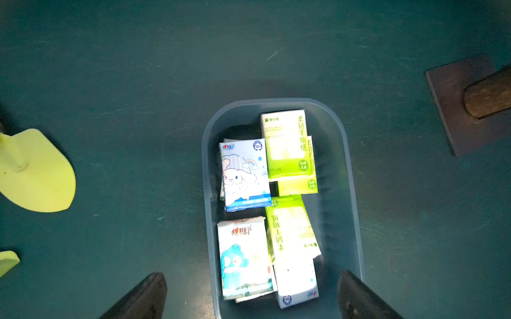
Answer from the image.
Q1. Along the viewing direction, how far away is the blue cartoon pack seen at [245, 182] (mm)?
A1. It's 205 mm away.

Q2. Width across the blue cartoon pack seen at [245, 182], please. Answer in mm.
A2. My estimate is 52 mm.

